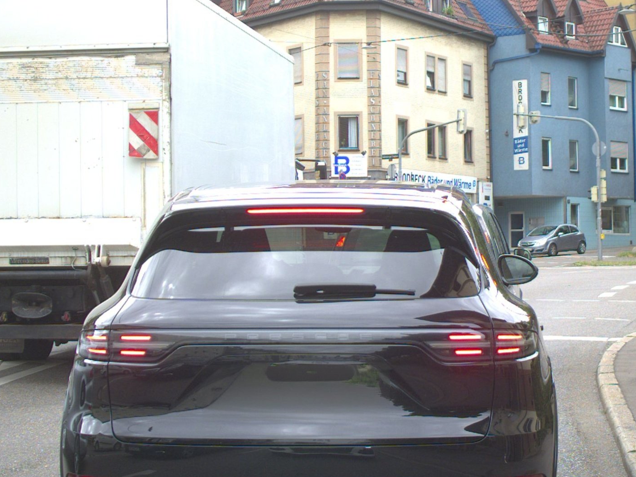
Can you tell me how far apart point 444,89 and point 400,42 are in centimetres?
445

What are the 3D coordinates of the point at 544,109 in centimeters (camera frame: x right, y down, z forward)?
(1140, -643, 7757)

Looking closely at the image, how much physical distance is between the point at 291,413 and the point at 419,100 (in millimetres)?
66290

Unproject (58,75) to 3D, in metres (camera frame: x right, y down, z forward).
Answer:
(-2.23, -1.38, 13.32)

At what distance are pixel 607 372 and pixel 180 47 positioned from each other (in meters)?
4.83

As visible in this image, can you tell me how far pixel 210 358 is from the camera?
5520mm

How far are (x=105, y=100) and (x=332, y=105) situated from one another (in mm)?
56093

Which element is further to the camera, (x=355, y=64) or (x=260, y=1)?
(x=260, y=1)

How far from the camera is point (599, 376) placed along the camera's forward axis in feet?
46.2

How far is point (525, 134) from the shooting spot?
78.1 meters

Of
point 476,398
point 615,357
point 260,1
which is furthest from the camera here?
point 260,1

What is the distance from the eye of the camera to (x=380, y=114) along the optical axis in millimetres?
69069

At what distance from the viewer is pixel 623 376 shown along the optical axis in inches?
527

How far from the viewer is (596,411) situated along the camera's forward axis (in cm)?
1169

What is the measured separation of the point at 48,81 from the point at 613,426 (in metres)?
5.71

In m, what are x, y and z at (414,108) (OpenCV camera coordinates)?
(4.43, -5.90, 70.99)

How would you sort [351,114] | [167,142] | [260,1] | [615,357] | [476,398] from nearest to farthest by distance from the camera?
[476,398], [167,142], [615,357], [351,114], [260,1]

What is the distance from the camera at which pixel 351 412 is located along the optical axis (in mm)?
5584

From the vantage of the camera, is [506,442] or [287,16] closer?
[506,442]

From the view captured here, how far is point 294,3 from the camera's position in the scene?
7103cm

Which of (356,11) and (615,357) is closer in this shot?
(615,357)

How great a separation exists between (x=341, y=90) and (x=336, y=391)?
63.9 m

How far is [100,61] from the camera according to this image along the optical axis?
43.6 feet
